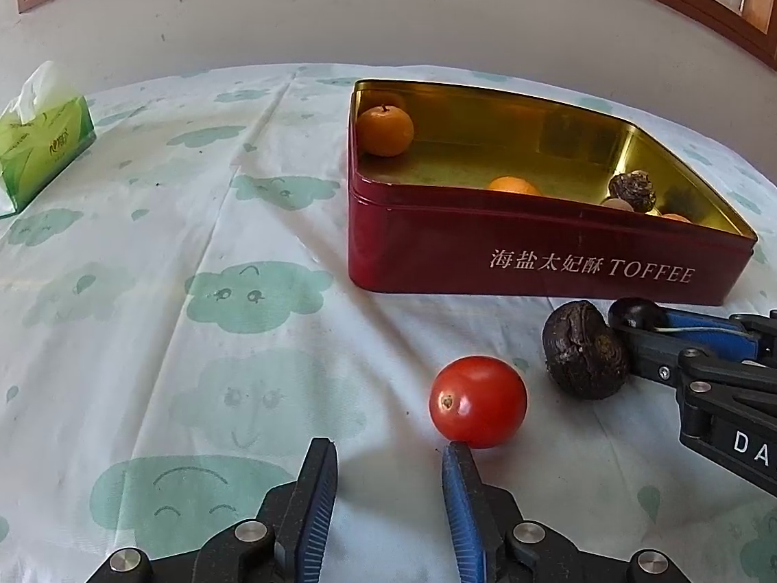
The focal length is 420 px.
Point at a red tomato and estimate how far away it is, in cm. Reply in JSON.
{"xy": [478, 396], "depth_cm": 12.0}
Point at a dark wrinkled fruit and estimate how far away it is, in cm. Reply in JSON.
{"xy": [584, 352], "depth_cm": 13.5}
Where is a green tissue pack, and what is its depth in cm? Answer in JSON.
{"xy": [66, 129], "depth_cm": 25.4}
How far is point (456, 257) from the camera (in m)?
0.170
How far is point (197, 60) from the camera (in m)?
0.542
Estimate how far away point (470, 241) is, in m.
0.165
